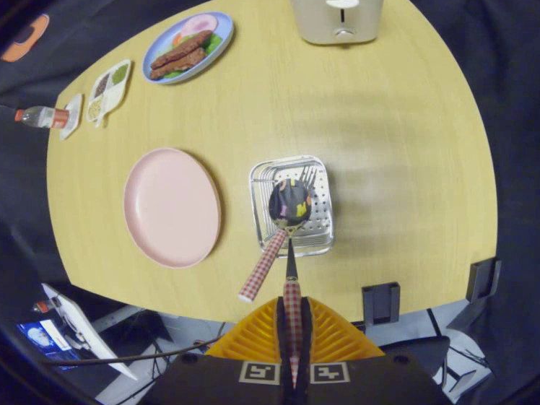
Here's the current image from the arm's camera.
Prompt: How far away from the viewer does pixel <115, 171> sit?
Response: 40.7cm

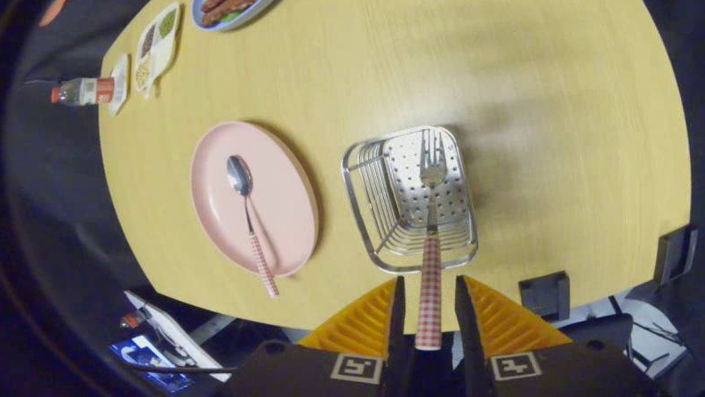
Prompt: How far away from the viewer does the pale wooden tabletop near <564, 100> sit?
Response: 19.7cm

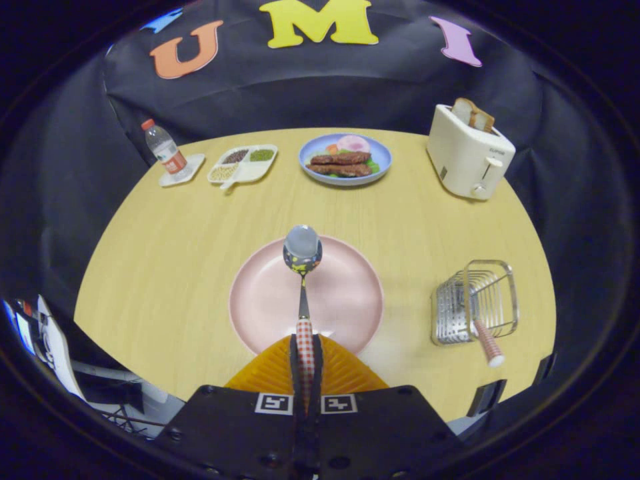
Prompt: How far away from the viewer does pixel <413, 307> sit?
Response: 26.6cm

